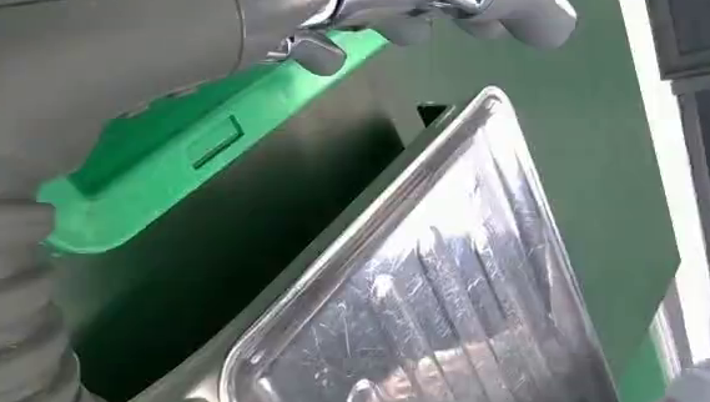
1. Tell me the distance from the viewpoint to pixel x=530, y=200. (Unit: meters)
0.314 m
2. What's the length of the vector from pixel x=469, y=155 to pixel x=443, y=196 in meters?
0.031 m
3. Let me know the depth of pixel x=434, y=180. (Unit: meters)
0.262 m
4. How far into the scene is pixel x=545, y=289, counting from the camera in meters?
0.323 m
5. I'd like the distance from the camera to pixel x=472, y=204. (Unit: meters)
0.280 m
